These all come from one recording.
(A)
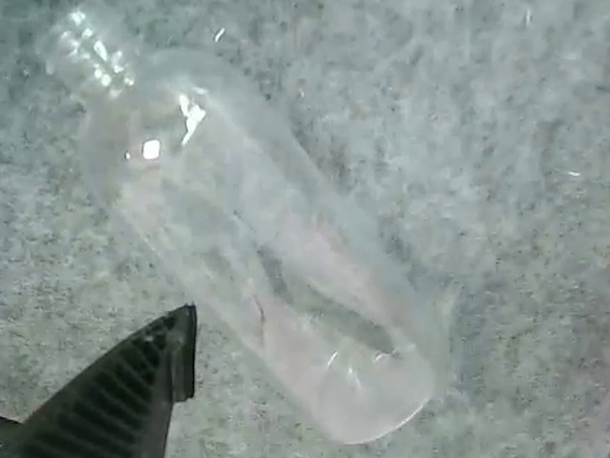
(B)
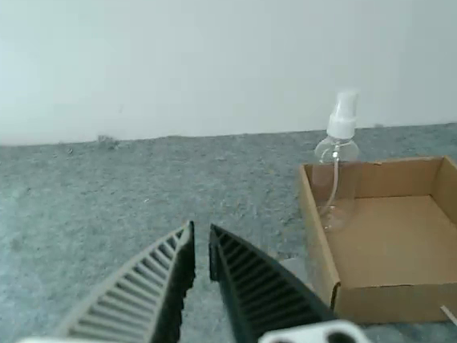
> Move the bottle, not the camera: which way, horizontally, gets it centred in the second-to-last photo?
right
